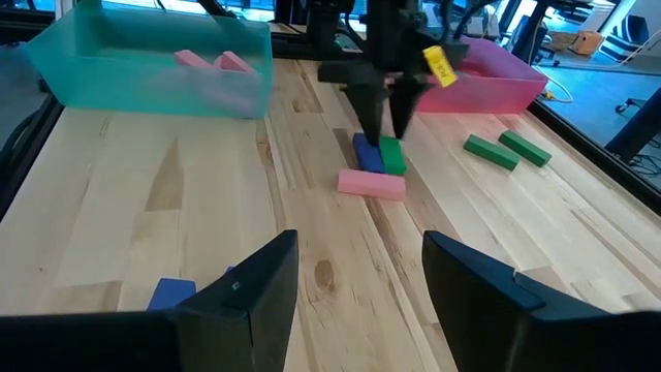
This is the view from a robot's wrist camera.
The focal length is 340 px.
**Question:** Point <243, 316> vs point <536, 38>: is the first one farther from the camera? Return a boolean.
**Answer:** false

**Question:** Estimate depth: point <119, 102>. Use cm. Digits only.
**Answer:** 39.2

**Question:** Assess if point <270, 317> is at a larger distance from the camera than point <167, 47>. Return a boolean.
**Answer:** false

